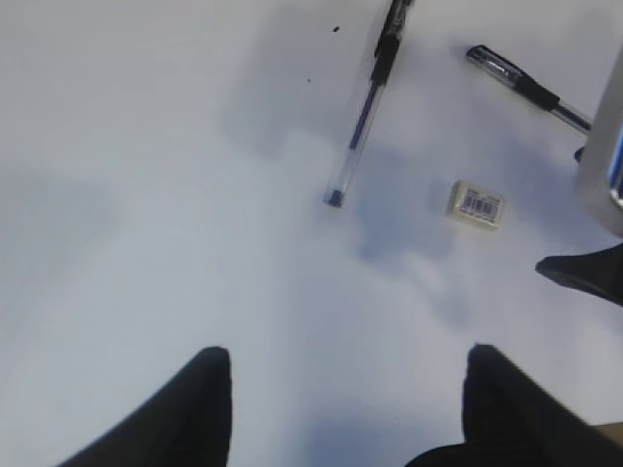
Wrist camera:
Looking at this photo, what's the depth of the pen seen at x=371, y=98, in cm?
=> 34.9 cm.
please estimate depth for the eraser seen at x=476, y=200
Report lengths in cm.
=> 35.1 cm.
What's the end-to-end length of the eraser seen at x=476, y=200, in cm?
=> 3.5 cm.
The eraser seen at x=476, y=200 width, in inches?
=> 0.9 in.
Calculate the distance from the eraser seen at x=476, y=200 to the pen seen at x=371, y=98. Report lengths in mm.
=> 91 mm.
